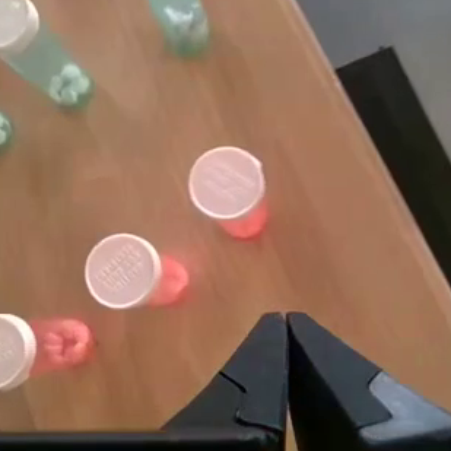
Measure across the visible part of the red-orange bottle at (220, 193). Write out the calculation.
True span ≈ 2.5 cm
Edge pixels: (192, 197), (265, 189)
Span in the image = √((265 - 192)² + (197 - 189)²) = 73 px
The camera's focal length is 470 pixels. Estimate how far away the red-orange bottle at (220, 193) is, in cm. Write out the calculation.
Distance from the camera = focal length · true span / span in the image = 470 · 2.5 / 73 = 16.1 cm
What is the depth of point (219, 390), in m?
0.069
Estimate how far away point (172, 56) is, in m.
0.241
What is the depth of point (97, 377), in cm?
22.3
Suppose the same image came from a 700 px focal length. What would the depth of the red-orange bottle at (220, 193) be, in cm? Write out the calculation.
Distance from the camera = focal length · true span / span in the image = 700 · 2.5 / 73 = 24.0 cm
